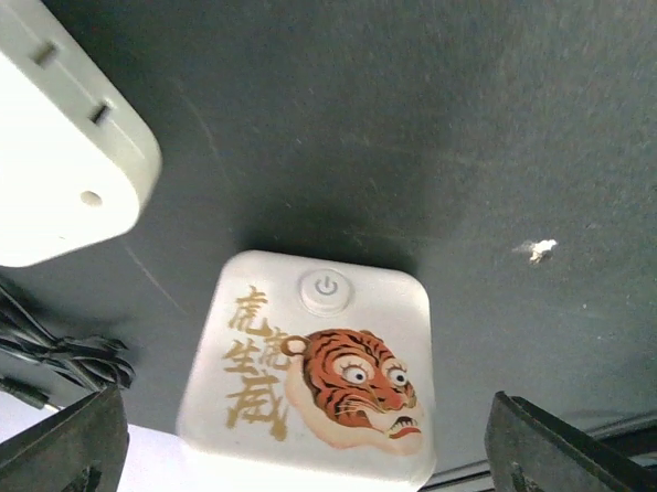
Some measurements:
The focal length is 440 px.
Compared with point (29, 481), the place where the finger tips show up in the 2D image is higher.
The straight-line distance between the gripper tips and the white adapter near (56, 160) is 0.07 m.
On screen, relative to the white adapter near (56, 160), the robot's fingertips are lower.
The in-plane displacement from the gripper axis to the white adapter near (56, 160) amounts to 0.05 m to the left and 0.05 m up.
